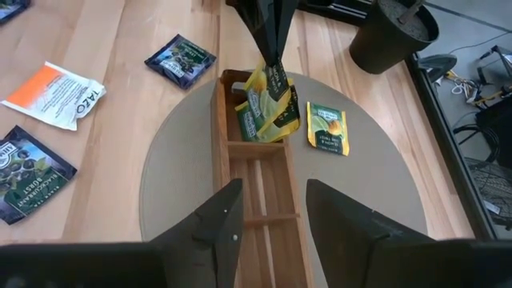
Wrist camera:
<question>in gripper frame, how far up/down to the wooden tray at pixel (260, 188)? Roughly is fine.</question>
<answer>10 cm down.</answer>
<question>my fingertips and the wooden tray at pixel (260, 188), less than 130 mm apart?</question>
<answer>No.</answer>
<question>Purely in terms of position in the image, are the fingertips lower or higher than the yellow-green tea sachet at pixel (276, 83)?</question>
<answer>Lower.</answer>
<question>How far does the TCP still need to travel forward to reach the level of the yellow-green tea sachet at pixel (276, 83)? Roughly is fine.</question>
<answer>16 cm.</answer>
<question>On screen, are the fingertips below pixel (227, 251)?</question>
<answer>No.</answer>
